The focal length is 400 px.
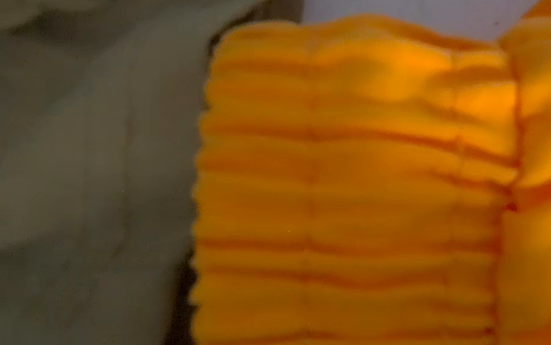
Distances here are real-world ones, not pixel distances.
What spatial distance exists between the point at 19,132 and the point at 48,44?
1.5 centimetres

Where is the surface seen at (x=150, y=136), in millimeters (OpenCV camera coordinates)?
(-21, -6, 79)

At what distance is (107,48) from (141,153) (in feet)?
0.058

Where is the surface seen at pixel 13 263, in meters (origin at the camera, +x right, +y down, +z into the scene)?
(-0.042, 0.014, 0.081)

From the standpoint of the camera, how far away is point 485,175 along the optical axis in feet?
0.202

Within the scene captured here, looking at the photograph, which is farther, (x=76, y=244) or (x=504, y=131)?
(x=76, y=244)

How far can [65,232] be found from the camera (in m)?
0.081

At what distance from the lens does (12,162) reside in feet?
0.250

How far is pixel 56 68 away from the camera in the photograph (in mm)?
79

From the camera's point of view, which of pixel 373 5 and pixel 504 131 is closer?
pixel 504 131

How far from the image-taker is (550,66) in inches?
2.34

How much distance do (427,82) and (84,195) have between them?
6.2cm

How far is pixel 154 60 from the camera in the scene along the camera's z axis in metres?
0.077

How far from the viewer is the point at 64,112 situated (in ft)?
0.252

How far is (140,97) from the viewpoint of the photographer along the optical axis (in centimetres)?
7.8
